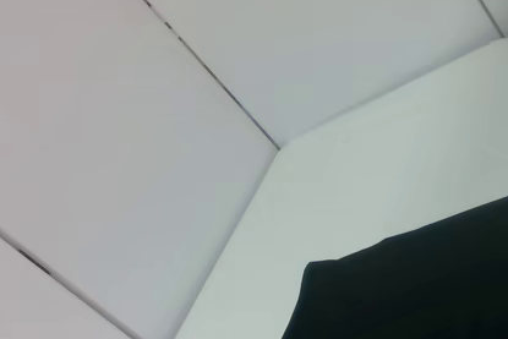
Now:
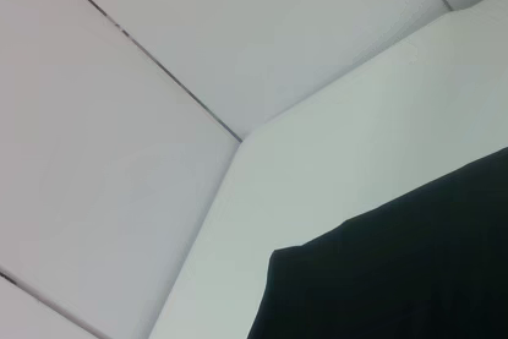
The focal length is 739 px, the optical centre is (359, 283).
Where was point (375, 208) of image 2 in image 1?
[415, 229]
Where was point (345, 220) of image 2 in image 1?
[384, 239]
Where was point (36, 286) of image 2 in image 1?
[69, 278]
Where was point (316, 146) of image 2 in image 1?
[356, 160]
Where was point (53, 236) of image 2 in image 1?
[89, 230]
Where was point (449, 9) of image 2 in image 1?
[501, 35]
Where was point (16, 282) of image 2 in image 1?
[50, 272]
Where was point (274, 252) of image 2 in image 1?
[309, 264]
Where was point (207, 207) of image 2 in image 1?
[240, 211]
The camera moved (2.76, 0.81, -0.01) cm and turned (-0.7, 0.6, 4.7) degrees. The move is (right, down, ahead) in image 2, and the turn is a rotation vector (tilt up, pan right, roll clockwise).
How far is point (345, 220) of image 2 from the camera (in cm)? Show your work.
Match in image 1: (384, 239)
Lens distortion: small
Corrected for the turn = (384, 239) rotated by (0.7, -0.6, -4.7) degrees = (372, 228)
Disparity in x = 372 - 345 = 27 px
Pixels from centre = 372 - 359 = 13 px
Depth = (focal length * move right - pixels from centre * move ahead) / disparity = (739 * 2.76 - 13 * (-0.01)) / 27 = (2039.64 - (-0.13)) / 27 = 2039.77 / 27 = 75.5 cm
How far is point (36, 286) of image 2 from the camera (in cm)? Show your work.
Match in image 1: (69, 278)
Lens distortion: small
Corrected for the turn = (69, 278) rotated by (0.7, -0.6, -4.7) degrees = (60, 293)
Disparity in x = 60 - 36 = 24 px
Pixels from centre = 60 - 359 = -299 px
Depth = (focal length * move right - pixels from centre * move ahead) / disparity = (739 * 2.76 - (-299) * (-0.01)) / 24 = (2039.64 - 2.99) / 24 = 2036.65 / 24 = 84.9 cm
